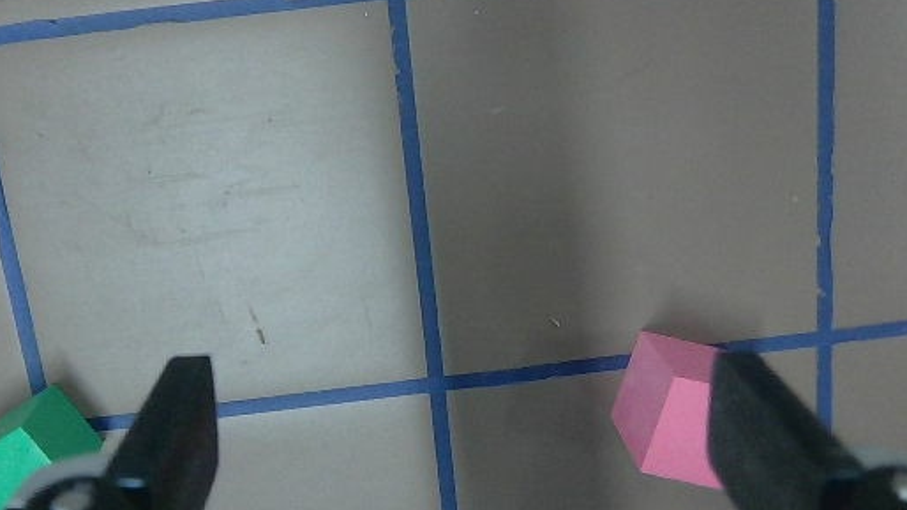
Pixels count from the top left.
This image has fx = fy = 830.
Input: Counting the pink cube at (660,413) and the green cube at (44,431), how many lie further left in the image than the green cube at (44,431): none or one?
Output: none
Input: Imagine showing someone this image flipped left-to-right; which object would they see farther right, the green cube at (44,431) or the pink cube at (660,413)?
Output: the green cube
